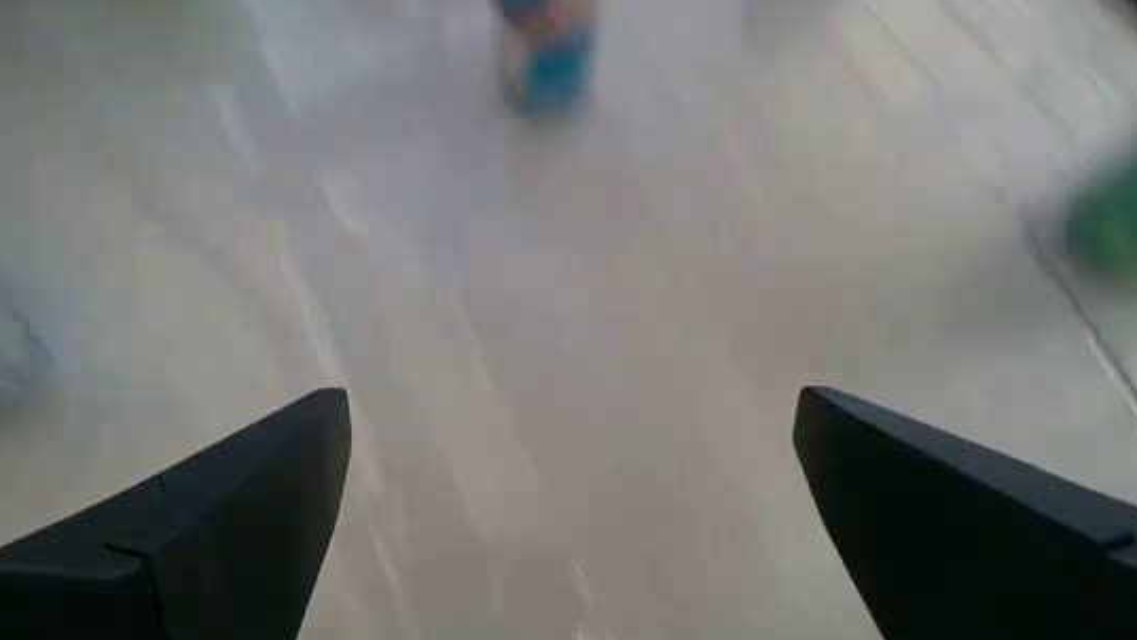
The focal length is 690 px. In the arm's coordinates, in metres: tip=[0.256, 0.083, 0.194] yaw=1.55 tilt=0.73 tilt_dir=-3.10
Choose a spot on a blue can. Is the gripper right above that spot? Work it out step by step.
Blue can: pixel (540, 11)
Going straight down, the gripper lands at: (563, 511)
Error right in the picture ≈ -0.006 m
Error up in the picture ≈ 0.213 m
Picture right, in the arm's axes = (cos(yaw), sin(yaw)) = (cos(1.55), sin(1.55)) = (0.021, 1.000)
Picture up, in the arm's axes = (-sin(yaw), cos(yaw)) = (-1.000, 0.021)
Move = error right × picture right + error up × picture up = -0.006 × (0.021, 1.000) + 0.213 × (-1.000, 0.021) = (-0.213, -0.002) m
Target = tip + move = (0.256, 0.083) + (-0.213, -0.002) = (0.043, 0.081) m
Distance to move = √((-0.213)² + (-0.002)²) = 0.213 m
Lined up (within 0.02 m)? 0.213 ≥ 0.02, so no
